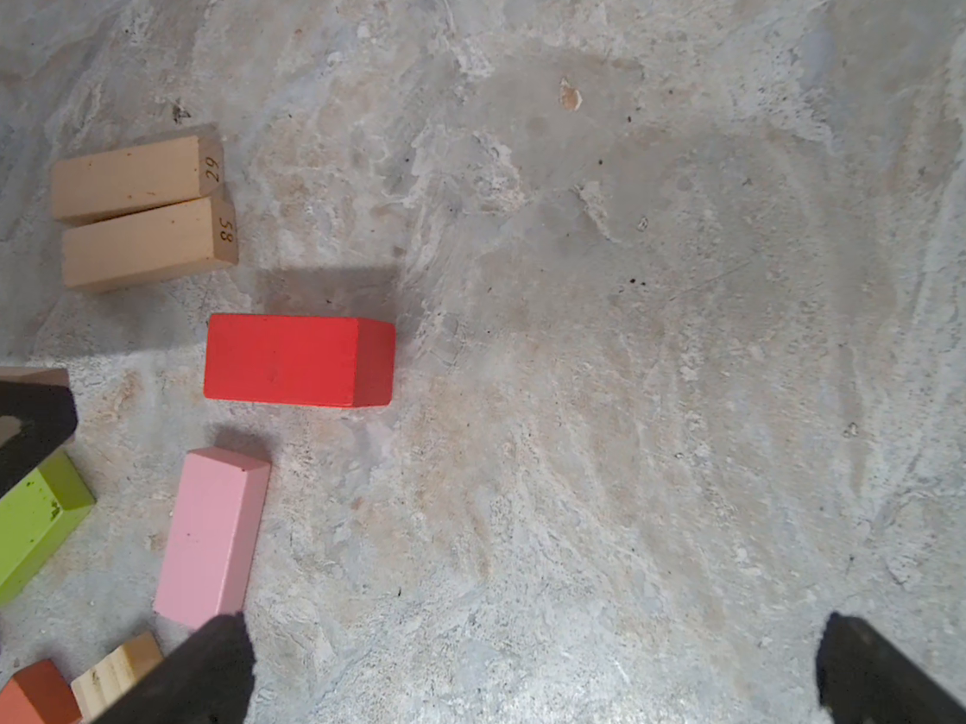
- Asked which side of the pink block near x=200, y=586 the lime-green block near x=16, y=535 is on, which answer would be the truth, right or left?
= left
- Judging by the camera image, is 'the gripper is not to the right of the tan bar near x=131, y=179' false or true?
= false
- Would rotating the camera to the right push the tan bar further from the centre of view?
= yes
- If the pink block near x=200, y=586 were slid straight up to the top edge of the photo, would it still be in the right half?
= no
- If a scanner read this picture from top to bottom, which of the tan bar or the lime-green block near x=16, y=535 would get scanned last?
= the lime-green block
